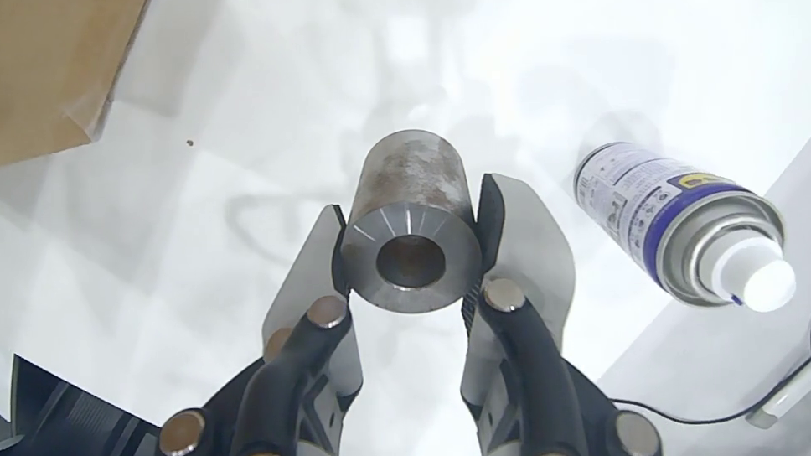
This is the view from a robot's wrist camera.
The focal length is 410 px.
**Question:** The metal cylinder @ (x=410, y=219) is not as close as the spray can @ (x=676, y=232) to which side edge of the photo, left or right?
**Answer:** Right

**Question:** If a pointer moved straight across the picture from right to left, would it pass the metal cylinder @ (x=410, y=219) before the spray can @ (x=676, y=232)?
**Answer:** No

